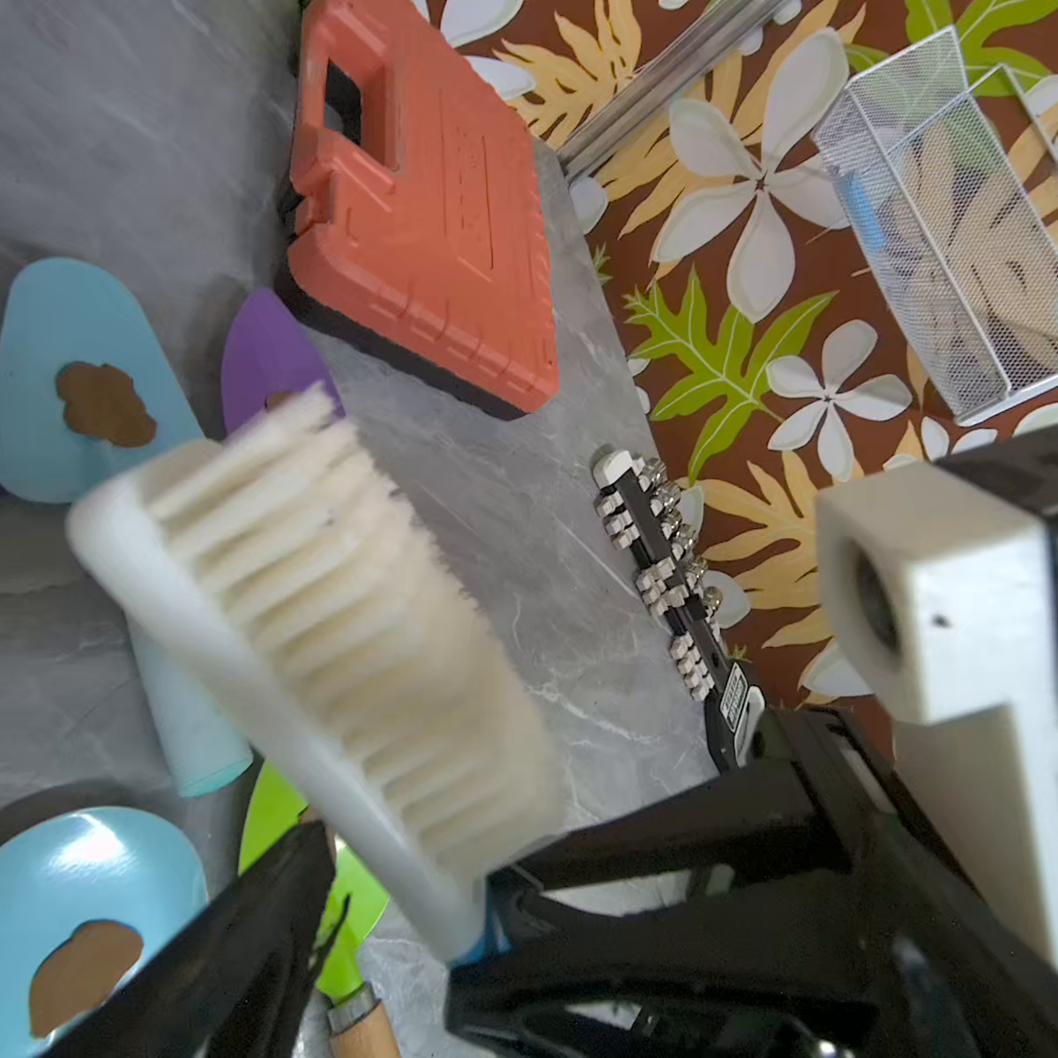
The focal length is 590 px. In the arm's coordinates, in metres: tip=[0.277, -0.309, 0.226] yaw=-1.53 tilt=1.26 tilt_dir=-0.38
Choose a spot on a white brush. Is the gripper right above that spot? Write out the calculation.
White brush: pixel (254, 545)
Going straight down, the gripper lands at: (117, 904)
Gap right in the image ≈ -0.060 m, after correcting for the viewing angle (in raw pixels, the point is right of the landing spot)
Gap up in the image ≈ 0.029 m
Image right, in the arm's axes = (cos(yaw), sin(yaw)) = (cos(-1.53), sin(-1.53)) = (0.041, -0.999)
Image up, in the arm's axes = (-sin(yaw), cos(yaw)) = (0.999, 0.041)
Move = gap right × image right + gap up × image up = -0.060 × (0.041, -0.999) + 0.029 × (0.999, 0.041) = (0.027, 0.061) m
Goal = tip + move = (0.277, -0.309) + (0.027, 0.061) = (0.304, -0.248) m
Length of the move = √(0.027² + 0.061²) = 0.067 m
Lined up (within 0.02 m)? 0.067 ≥ 0.02, so no
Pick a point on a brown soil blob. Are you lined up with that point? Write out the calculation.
Brown soil blob: pixel (95, 387)
Going straight down, the gripper lands at: (117, 904)
Gap right in the image ≈ -0.072 m
Gap up in the image ≈ 0.166 m
Image right, in the arm's axes = (cos(yaw), sin(yaw)) = (cos(-1.53), sin(-1.53)) = (0.041, -0.999)
Image up, in the arm's axes = (-sin(yaw), cos(yaw)) = (0.999, 0.041)
Move = gap right × image right + gap up × image up = -0.072 × (0.041, -0.999) + 0.166 × (0.999, 0.041) = (0.163, 0.079) m
Goal = tip + move = (0.277, -0.309) + (0.163, 0.079) = (0.440, -0.230) m
Length of the move = √(0.163² + 0.079²) = 0.181 m
Lined up (within 0.02 m)? 0.181 ≥ 0.02, so no
